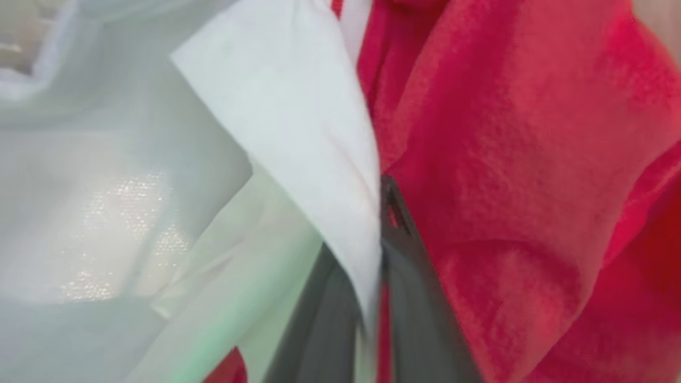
<question>Measure the point at (420, 34) to the point at (96, 341), straight line. Give it in centimetres. Leave out the unit.</question>
<answer>15.2</answer>
<question>Let me know the depth of the point at (40, 283). Give it in centimetres. Leave out the unit.</question>
<answer>11.4</answer>
<question>does the point at (406, 107) sit further than 4 centimeters away from the lens</question>
<answer>yes</answer>
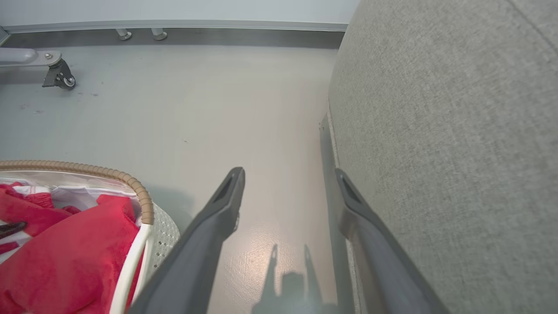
<question>Measure the seat @ (457, 131) to the point at (296, 156), straight line. Give it in centimetres. Leave out the unit.</question>
<answer>32.0</answer>
<question>Let me know the depth of the seat @ (457, 131). Give it in centimetres. Leave out the unit.</question>
<answer>11.3</answer>
<question>does the basket @ (131, 183) sit further than 40 centimeters away from the lens</question>
<answer>no</answer>
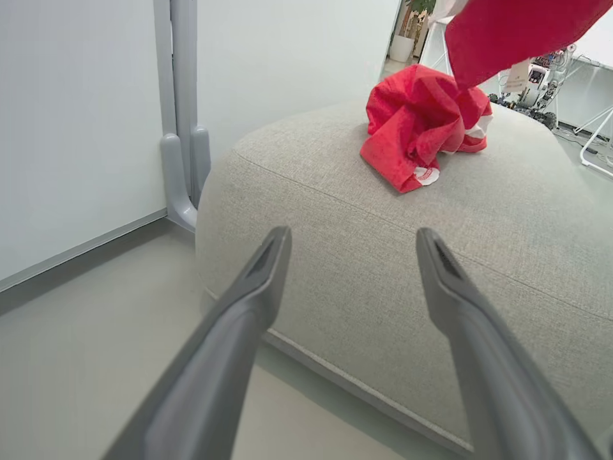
<question>Measure the point at (45, 74) to the point at (18, 400), straight line. Give it in centimetres. Leave out the unit.</question>
<answer>42.7</answer>
<question>Let me know the depth of the point at (147, 96). Give it in centimetres. Leave out the unit.</question>
<answer>54.8</answer>
<question>does the point at (219, 314) sit further than 3 centimeters away from the lens</question>
<answer>yes</answer>
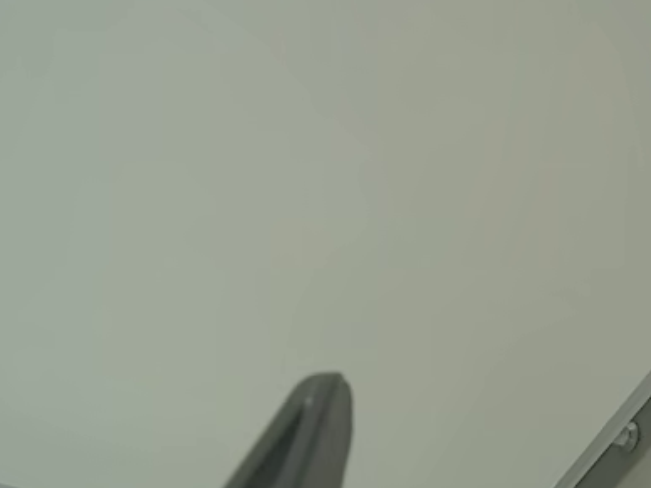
<question>Measure the point at (193, 195) to the point at (411, 9), straight line. Give it in centimetres. Leave out the unit.</question>
<answer>23.2</answer>
<question>Let me know the depth of the point at (151, 307). Give it in centimetres. Leave out the unit.</question>
<answer>76.5</answer>
<question>does the point at (193, 195) sit further than 91 centimeters away from the lens</question>
<answer>no</answer>
